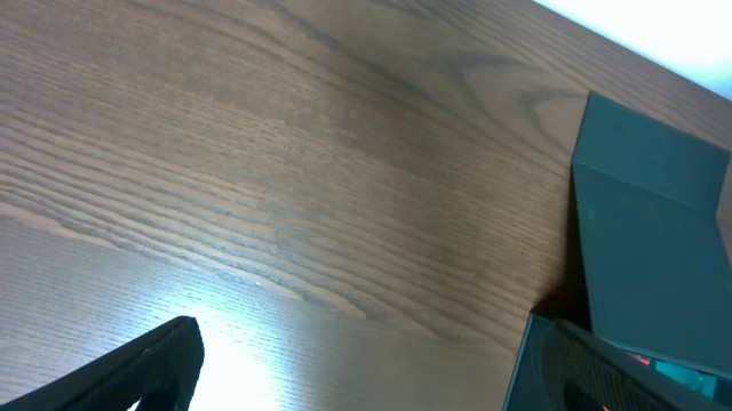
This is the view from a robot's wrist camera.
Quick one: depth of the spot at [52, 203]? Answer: 291 mm.
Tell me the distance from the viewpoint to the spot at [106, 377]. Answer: 64 mm.
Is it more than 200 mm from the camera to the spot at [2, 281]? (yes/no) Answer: Yes.
